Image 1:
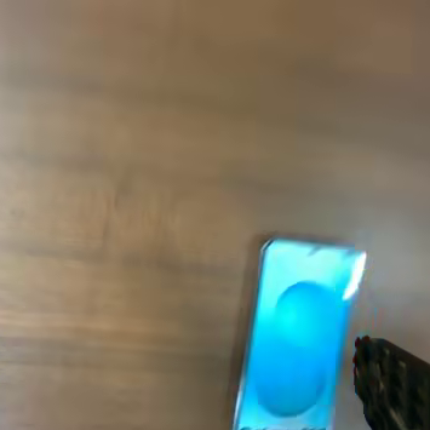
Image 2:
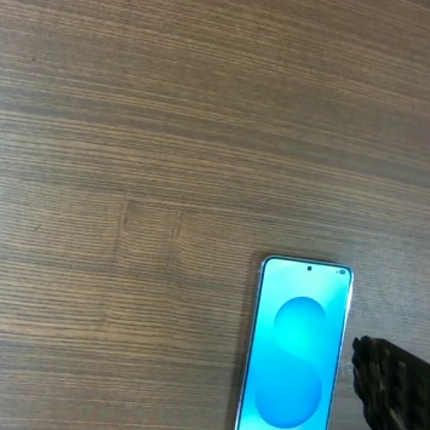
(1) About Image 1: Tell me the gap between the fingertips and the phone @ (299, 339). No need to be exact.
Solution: Approx. 8 inches.
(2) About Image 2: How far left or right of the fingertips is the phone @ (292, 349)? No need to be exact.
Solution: 3 inches to the right.
